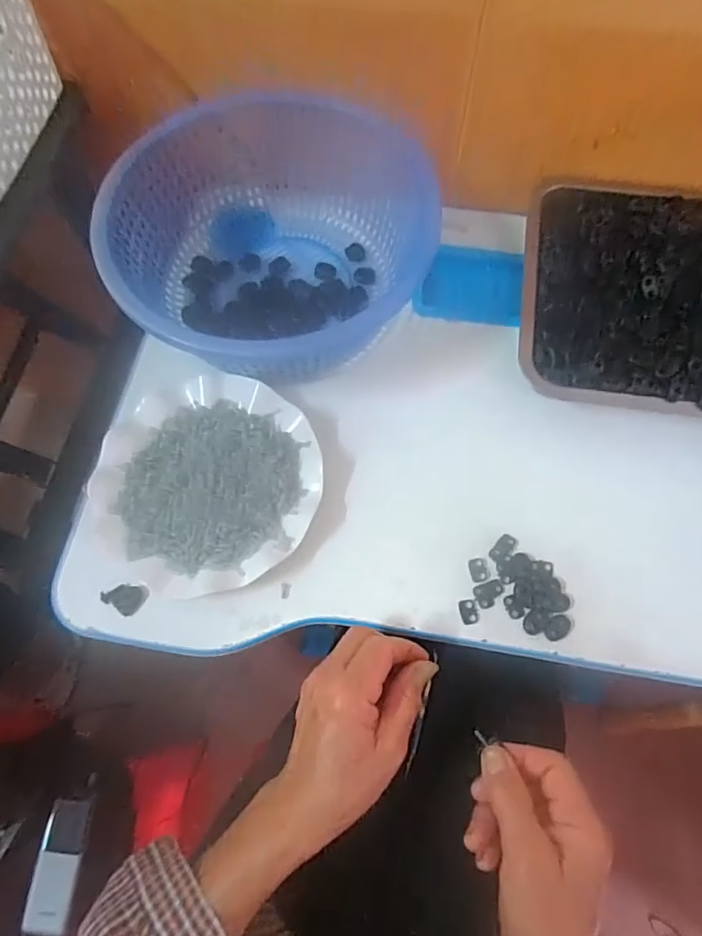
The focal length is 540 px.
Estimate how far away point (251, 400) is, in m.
0.422
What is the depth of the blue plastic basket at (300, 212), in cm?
48.8
